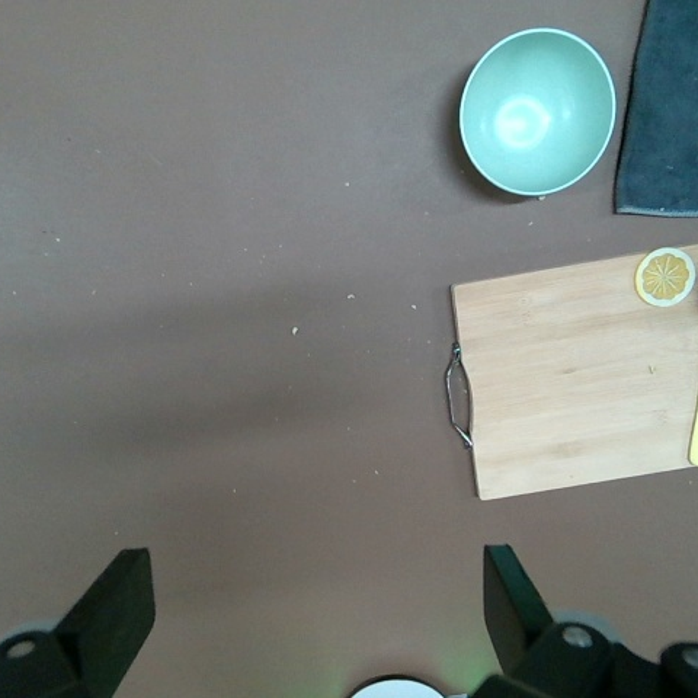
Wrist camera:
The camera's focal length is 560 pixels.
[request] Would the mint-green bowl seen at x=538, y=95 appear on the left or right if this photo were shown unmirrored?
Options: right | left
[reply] right
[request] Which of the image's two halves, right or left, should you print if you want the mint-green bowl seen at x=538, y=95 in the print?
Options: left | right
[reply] right
